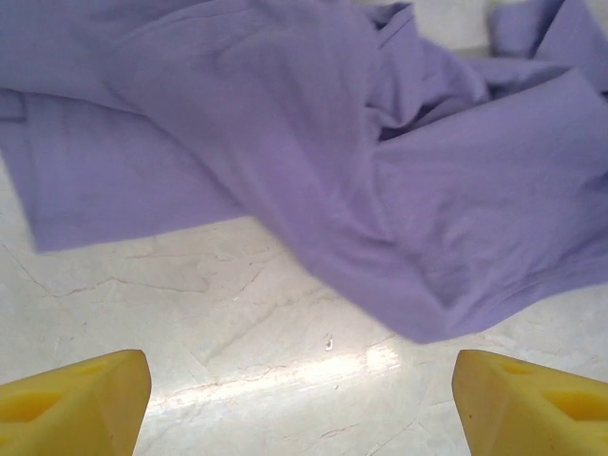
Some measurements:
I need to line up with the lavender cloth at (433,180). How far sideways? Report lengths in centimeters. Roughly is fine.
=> right 11 centimeters
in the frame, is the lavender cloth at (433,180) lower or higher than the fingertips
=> higher
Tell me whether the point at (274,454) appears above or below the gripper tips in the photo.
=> below
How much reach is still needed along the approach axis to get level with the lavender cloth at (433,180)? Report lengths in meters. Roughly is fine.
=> roughly 0.22 meters
